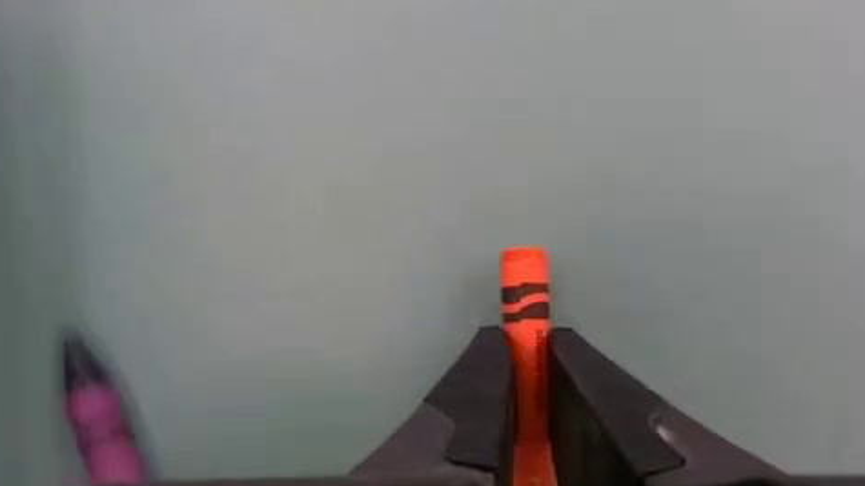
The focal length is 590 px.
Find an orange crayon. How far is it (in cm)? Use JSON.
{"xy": [523, 352], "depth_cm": 9.9}
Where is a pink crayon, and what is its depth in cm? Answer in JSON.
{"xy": [102, 430], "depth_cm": 11.5}
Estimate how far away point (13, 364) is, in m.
0.117
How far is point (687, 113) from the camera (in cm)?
13.1
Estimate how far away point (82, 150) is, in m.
0.124
